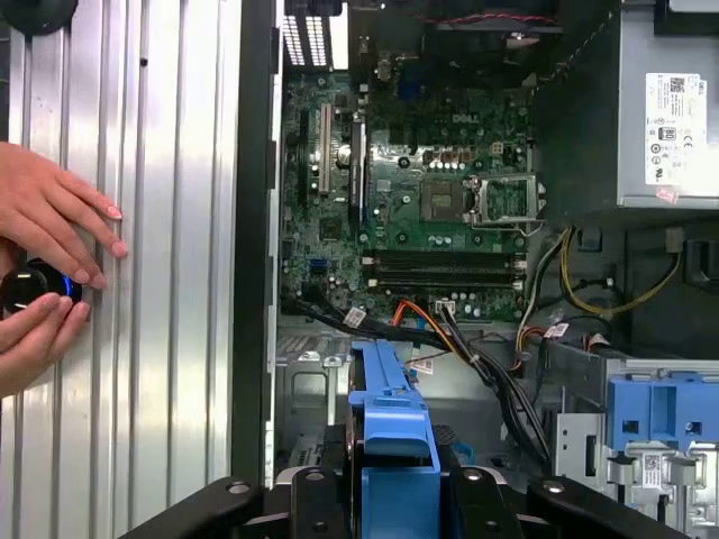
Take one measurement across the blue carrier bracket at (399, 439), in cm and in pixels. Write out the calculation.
Physical size: about 1.9 cm
Endpoints: (364, 443), (433, 437)
Apparent size = sqrt((433 - 364)^2 + (443 - 437)^2) = 69 px
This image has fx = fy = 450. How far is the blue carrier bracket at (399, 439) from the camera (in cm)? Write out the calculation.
Depth = focal length * physical size / apparent size = 450 * 1.9 / 69 = 12.4 cm
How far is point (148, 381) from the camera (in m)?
0.460
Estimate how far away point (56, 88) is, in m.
0.460
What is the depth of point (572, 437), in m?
0.301
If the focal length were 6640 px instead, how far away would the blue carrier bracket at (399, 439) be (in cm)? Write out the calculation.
Depth = focal length * physical size / apparent size = 6640 * 1.9 / 69 = 182.8 cm
